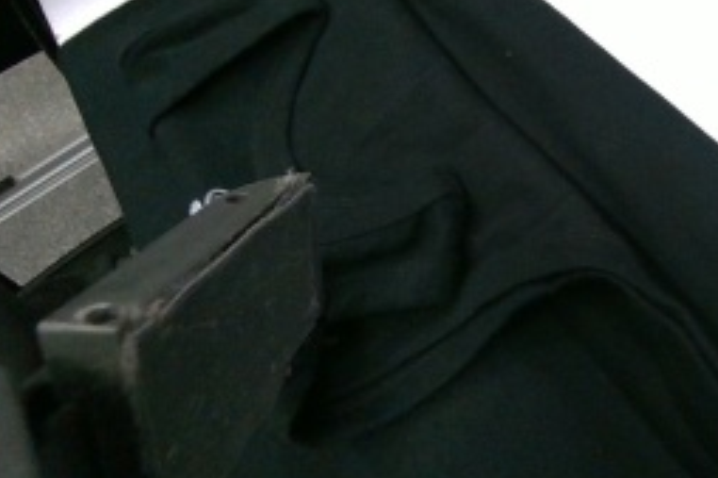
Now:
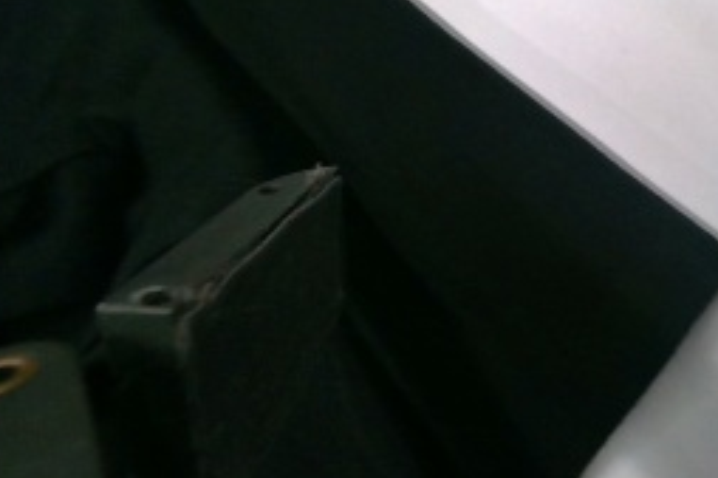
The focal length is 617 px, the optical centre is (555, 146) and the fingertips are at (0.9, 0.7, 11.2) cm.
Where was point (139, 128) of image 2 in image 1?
[464, 176]
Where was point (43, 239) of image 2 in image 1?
[423, 255]
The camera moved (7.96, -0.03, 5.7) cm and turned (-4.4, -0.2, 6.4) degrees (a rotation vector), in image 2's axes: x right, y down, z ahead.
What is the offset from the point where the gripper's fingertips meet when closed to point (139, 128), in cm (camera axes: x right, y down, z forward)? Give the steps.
Match in image 1: (464, 176)
Lens distortion: small
With the camera's turn undone = (464, 176) rotated by (4.4, 0.2, -6.4) degrees = (468, 139)
Parallax in x = 468 − 139 = 329 px
Pixels from centre = 468 − 555 = -87 px
Depth = (focal length × move right − pixels from centre × move ahead) / parallax = (617 × 7.96 − (-87) × 5.7) / 329 = (4911.32 − (-495.9)) / 329 = 5407.22 / 329 = 16.4 cm
Right of the camera = (x − centre x) × depth / focal length = (139 − 555) × 16.4 / 617 = -11.1 cm
Down from the camera = (y − centre y) × depth / focal length = (128 − 146) × 16.4 / 617 = -0.5 cm
From the fingertips = (right, down, depth) − fingertips = (-11.1, -0.5, 16.4) − (0.9, 0.7, 11.2) = (-12.0, -1.2, 5.2) cm
If I closed now, would that point be between the fingertips? no
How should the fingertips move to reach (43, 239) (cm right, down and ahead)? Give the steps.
Match in image 1: (423, 255)
Lens distortion: small
With the camera's turn undone = (423, 255) rotated by (4.4, 0.2, -6.4) degrees = (437, 220)
Parallax in x = 437 − 43 = 394 px
Pixels from centre = 437 − 555 = -118 px
Depth = (focal length × move right − pixels from centre × move ahead) / parallax = (617 × 7.96 − (-118) × 5.7) / 394 = (4911.32 − (-672.6)) / 394 = 5583.92 / 394 = 14.2 cm
Right of the camera = (x − centre x) × depth / focal length = (43 − 555) × 14.2 / 617 = -11.8 cm
Down from the camera = (y − centre y) × depth / focal length = (239 − 146) × 14.2 / 617 = 2.1 cm
From the fingertips = (right, down, depth) − fingertips = (-11.8, 2.1, 14.2) − (0.9, 0.7, 11.2) = (-12.7, 1.4, 3.0) cm
If I closed now, would that point be between the fingertips? no
